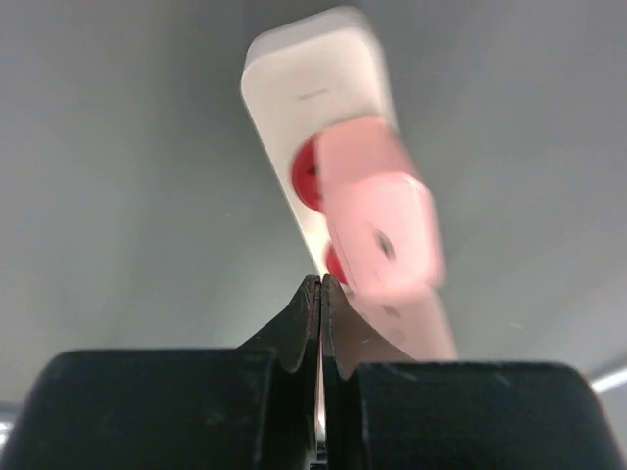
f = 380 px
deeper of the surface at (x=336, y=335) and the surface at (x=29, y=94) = The surface at (x=29, y=94).
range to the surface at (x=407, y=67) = 149 mm.
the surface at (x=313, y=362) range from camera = 76 mm.
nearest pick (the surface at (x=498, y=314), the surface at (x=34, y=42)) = The surface at (x=34, y=42).
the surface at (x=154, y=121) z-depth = 158 mm.
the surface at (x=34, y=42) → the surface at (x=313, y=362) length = 153 mm.
